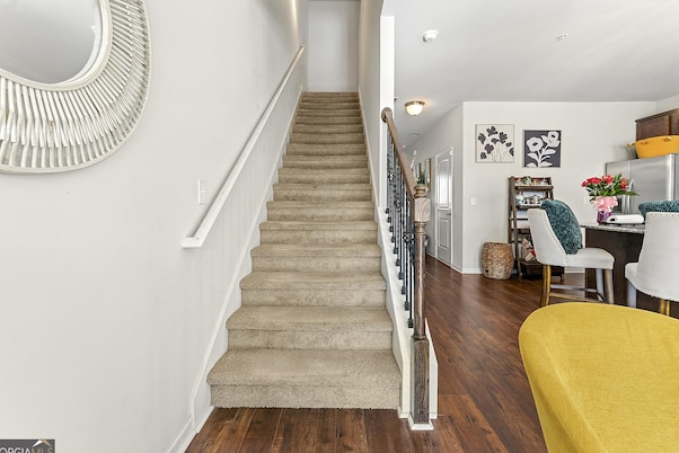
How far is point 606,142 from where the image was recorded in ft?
16.4

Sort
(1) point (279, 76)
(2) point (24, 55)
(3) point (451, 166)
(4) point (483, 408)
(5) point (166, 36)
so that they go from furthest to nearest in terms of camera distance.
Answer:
(3) point (451, 166) → (1) point (279, 76) → (4) point (483, 408) → (5) point (166, 36) → (2) point (24, 55)

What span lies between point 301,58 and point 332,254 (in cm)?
388

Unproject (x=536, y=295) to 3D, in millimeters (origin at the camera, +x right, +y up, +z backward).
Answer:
(2395, -841, -3807)

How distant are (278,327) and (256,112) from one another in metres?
1.68

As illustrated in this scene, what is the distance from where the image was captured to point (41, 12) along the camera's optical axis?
74 cm

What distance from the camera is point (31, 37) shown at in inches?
28.5

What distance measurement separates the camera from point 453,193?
554cm

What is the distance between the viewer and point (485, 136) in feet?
16.7

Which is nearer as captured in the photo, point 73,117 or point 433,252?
point 73,117

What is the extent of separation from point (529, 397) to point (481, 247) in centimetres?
367

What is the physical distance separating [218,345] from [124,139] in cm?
123

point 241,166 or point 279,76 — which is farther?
point 279,76

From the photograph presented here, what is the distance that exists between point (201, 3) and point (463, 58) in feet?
9.88

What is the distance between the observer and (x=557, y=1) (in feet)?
8.36

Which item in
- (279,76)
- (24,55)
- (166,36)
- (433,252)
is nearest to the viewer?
(24,55)

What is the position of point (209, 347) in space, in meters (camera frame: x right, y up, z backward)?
(-0.70, -0.65, -1.71)

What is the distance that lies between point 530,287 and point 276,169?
364 centimetres

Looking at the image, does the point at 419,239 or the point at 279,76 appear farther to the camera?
the point at 279,76

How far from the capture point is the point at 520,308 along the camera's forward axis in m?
3.31

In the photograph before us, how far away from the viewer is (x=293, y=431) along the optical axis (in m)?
1.53

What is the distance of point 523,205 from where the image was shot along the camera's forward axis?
4.86 meters

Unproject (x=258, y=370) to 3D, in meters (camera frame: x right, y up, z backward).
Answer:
(-0.43, -0.78, -1.72)
